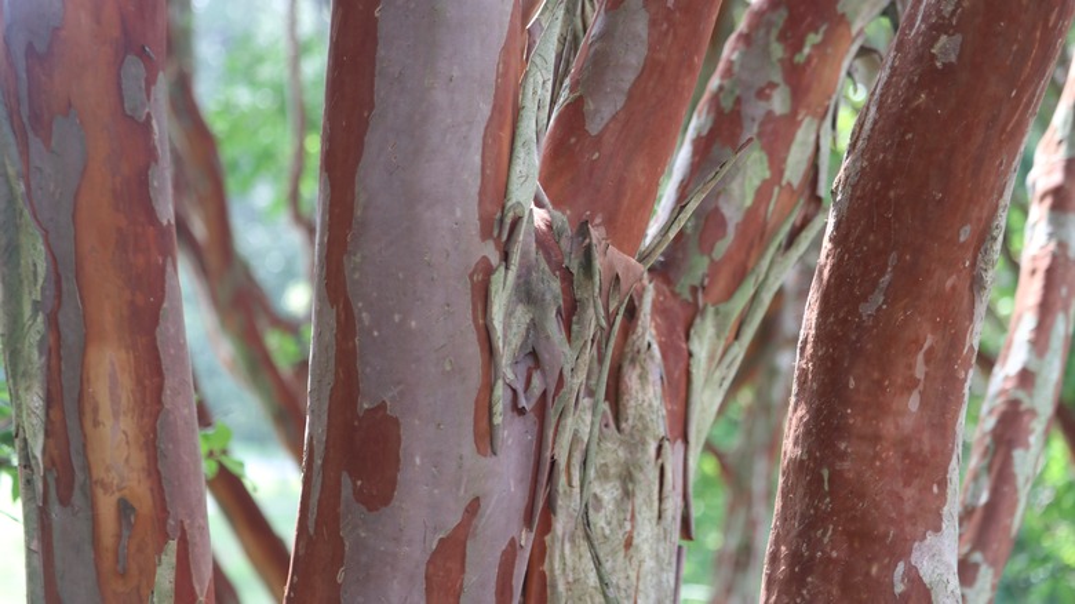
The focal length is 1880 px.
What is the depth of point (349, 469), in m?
1.260
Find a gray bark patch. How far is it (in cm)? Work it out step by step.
Location: (134, 87)
Endpoints: (130, 55), (138, 120)
Apparent size = sqrt((138 - 130)^2 + (120 - 55)^2) = 65 px
Actual size ≈ 4.6 cm
Distance = focal length * actual size / apparent size = 1880 * 4.6 / 65 = 133.0 cm
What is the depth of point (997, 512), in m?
1.836
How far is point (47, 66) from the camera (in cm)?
130.3
